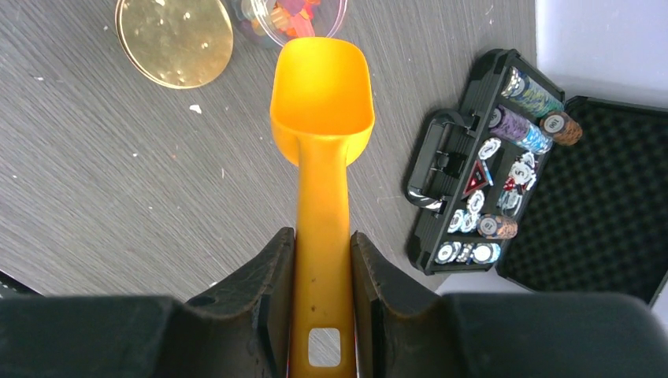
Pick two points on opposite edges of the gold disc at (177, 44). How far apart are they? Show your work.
True size ~ 8.1 cm
Opposite edges: (121, 44), (232, 44)
Apparent size = 232 - 121 = 111 px
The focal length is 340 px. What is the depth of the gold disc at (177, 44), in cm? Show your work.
Depth = focal length * true size / apparent size = 340 * 8.1 / 111 = 24.8 cm
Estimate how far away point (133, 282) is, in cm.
31.6
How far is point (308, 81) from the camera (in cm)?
21.3
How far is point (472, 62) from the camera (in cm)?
48.0
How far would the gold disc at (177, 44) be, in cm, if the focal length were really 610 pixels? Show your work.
Depth = focal length * true size / apparent size = 610 * 8.1 / 111 = 44.5 cm
